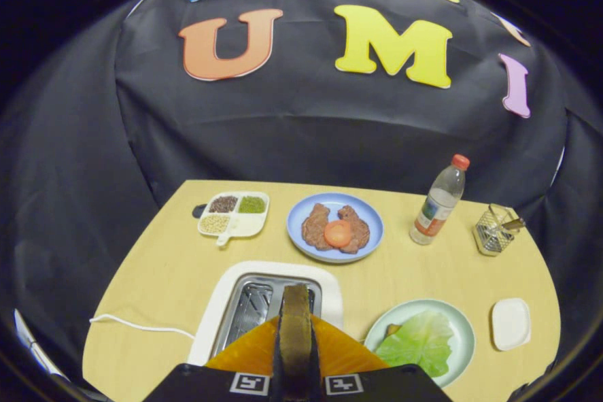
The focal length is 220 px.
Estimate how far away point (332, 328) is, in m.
0.115
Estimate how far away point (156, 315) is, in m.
0.299
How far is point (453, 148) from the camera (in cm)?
55.9
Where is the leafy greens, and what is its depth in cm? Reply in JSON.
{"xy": [420, 342], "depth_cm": 23.6}
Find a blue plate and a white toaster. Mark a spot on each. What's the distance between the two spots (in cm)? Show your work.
Blue plate: pixel (298, 213), depth ≈ 48.7 cm
White toaster: pixel (223, 307), depth ≈ 16.9 cm
Difference across the image ≈ 12.4 cm
Depth difference = 48.7 - 16.9 = 31.8 cm
Total distance = √(difference across the image² + depth difference²) = √(12.4² + 31.8²) = 34.1 cm
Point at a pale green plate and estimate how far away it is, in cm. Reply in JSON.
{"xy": [465, 333], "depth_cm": 23.9}
